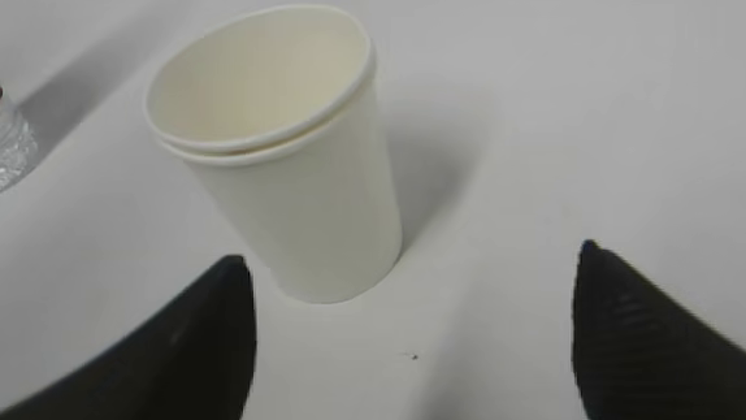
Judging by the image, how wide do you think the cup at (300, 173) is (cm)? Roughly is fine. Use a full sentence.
A grasp on the cup at (300, 173) requires a jaw opening of about 6 cm.
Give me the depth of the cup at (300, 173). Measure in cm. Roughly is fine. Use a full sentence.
The z-distance from the camera to the cup at (300, 173) is 19 cm.
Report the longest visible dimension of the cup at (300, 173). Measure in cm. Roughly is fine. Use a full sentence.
Physically, the cup at (300, 173) is about 11 cm in length.
